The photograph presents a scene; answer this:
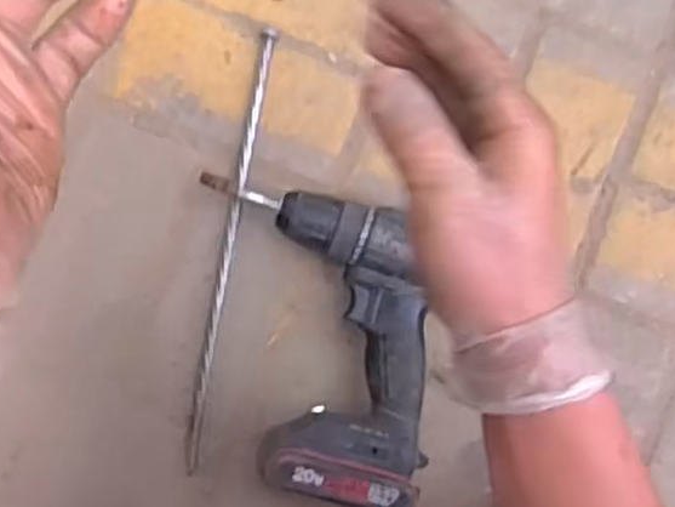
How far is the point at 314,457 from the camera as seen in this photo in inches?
24.18

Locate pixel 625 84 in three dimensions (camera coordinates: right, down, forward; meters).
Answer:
(0.228, -0.133, 0.708)

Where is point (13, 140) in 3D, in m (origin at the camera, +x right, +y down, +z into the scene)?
(-0.095, -0.033, 0.264)

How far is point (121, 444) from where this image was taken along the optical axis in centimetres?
67.0

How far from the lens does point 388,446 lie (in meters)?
0.63

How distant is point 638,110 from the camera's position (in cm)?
70.8

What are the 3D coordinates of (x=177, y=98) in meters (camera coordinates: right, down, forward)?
(-0.121, -0.117, 0.683)

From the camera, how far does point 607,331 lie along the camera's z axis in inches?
27.29

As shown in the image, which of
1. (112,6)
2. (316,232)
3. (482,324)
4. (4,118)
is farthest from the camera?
(316,232)

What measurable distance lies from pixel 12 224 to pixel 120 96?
17.53 inches

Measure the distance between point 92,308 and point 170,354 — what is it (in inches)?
2.67

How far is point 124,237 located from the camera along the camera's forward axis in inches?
26.65

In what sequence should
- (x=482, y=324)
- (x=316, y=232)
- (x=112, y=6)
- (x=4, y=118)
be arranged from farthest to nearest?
(x=316, y=232), (x=482, y=324), (x=112, y=6), (x=4, y=118)

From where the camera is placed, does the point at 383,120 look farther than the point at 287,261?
No

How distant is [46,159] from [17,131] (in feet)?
0.04

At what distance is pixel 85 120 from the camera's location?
677mm

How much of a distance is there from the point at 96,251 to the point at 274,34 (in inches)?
8.32

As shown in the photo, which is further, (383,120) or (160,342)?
(160,342)

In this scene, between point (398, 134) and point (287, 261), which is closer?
point (398, 134)

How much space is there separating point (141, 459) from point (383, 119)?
0.43m

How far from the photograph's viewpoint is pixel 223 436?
26.45 inches

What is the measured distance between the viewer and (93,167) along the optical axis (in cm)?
67.5

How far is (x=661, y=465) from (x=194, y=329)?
0.38 m
